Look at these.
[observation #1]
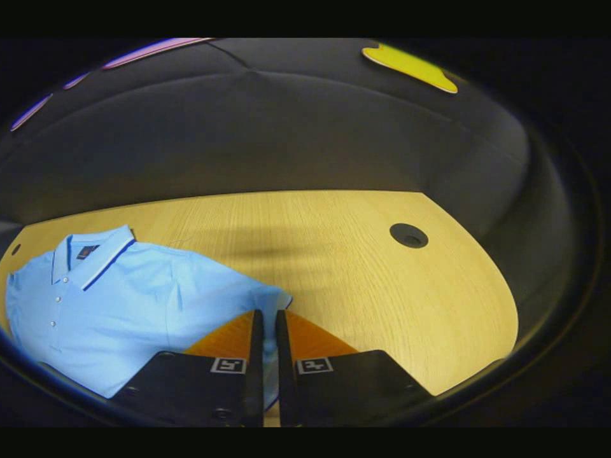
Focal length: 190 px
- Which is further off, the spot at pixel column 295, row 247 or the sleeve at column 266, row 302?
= spot at pixel column 295, row 247
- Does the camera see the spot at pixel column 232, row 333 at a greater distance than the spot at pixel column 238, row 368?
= yes
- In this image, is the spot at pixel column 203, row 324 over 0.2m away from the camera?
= no
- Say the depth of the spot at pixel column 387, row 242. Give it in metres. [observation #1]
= 0.241
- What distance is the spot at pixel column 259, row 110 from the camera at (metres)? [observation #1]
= 0.188
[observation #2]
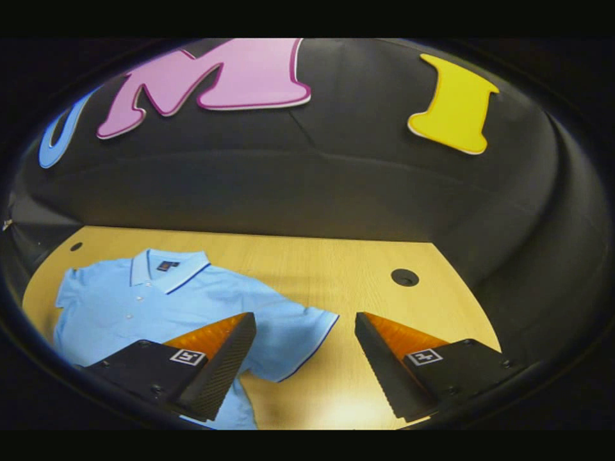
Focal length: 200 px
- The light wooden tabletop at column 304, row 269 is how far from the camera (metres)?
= 0.343
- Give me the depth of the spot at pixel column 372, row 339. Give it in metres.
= 0.097
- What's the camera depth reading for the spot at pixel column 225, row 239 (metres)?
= 0.407
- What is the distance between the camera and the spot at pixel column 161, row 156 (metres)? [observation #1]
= 0.199
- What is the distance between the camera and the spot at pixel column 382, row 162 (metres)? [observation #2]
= 0.288
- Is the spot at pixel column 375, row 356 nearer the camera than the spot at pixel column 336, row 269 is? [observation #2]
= yes
